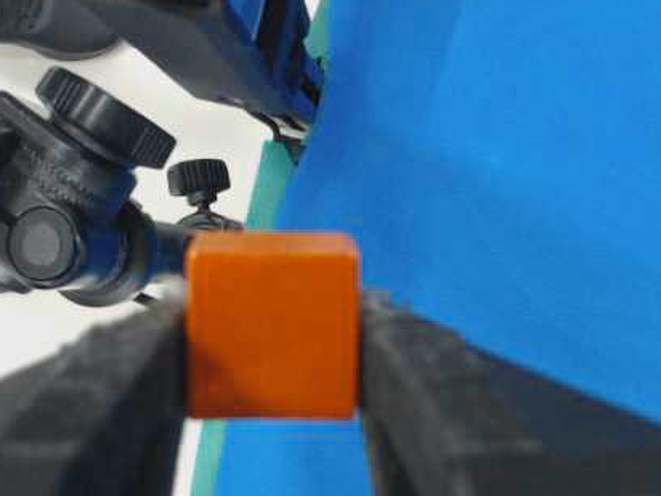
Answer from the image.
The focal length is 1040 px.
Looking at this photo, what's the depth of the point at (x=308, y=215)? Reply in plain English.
Roughly 41.6 centimetres from the viewpoint.
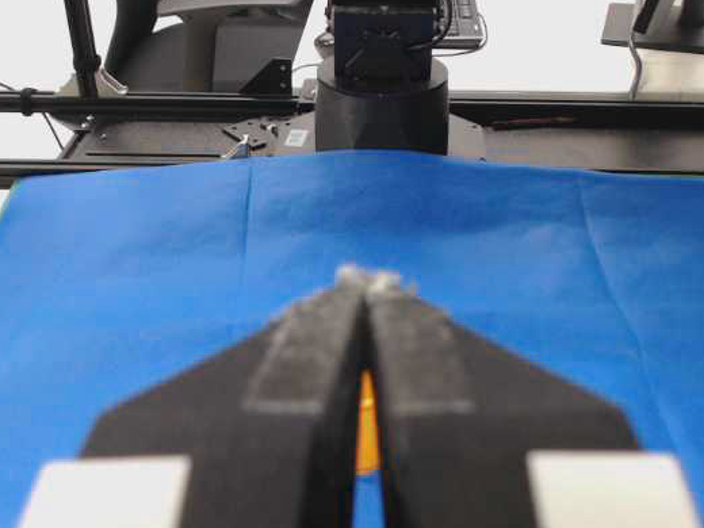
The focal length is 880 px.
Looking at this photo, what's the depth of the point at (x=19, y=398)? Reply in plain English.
Roughly 57.5 centimetres from the viewpoint.
